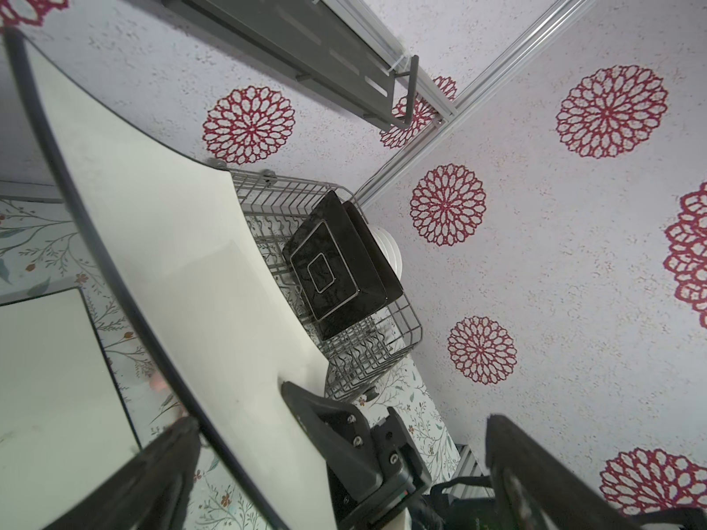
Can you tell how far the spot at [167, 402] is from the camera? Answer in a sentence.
I'd say 39 centimeters.
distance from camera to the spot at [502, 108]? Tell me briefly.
About 73 centimeters from the camera.
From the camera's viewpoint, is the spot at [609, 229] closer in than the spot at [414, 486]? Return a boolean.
False
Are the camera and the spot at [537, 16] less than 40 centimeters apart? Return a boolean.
False
